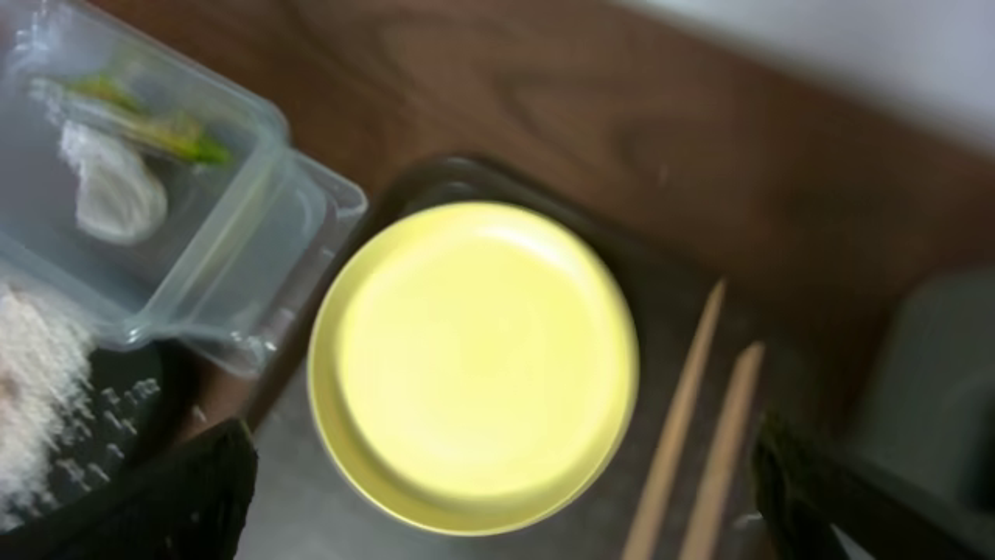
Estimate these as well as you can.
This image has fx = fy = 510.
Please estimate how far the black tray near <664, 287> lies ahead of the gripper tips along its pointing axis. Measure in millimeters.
roughly 206 millimeters

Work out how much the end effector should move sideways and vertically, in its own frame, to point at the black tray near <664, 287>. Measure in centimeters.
right 10.3 centimeters, down 6.1 centimeters

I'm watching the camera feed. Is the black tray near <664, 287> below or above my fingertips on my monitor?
above

